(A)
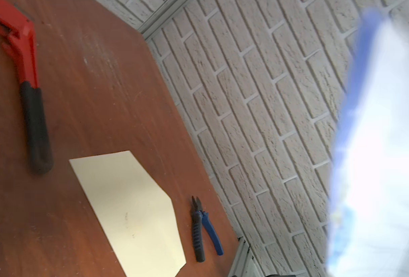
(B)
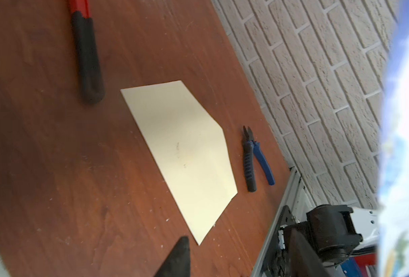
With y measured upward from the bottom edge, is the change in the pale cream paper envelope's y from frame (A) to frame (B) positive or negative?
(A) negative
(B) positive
B
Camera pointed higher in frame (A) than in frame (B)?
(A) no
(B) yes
B
